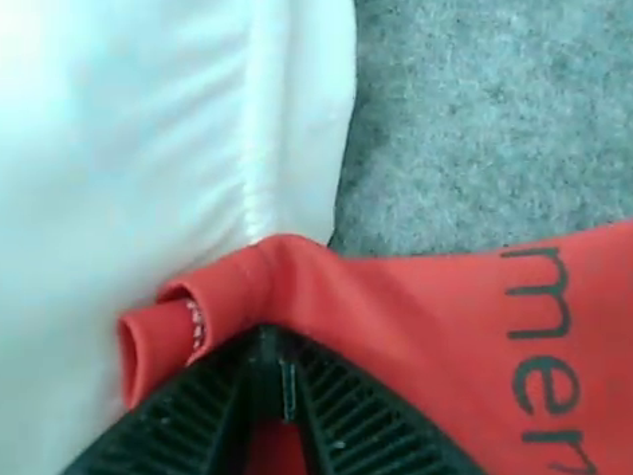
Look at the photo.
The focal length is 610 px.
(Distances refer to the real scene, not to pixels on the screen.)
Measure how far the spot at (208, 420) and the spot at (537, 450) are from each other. 6.7 centimeters
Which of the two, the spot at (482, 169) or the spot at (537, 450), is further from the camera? the spot at (482, 169)
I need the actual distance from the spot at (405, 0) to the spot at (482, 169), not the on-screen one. 4.8 centimeters
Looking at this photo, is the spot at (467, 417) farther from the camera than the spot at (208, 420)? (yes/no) yes
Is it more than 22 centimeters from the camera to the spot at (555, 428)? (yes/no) no
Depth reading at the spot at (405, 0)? 15.6 centimeters
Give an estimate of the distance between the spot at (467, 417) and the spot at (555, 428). 1.8 centimeters
